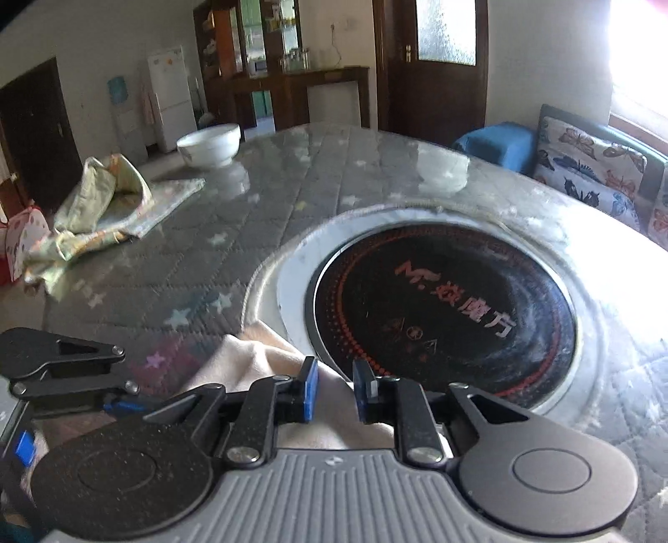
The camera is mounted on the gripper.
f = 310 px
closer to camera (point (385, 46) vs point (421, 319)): Point (421, 319)
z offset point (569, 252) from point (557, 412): 12 cm
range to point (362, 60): 190 cm
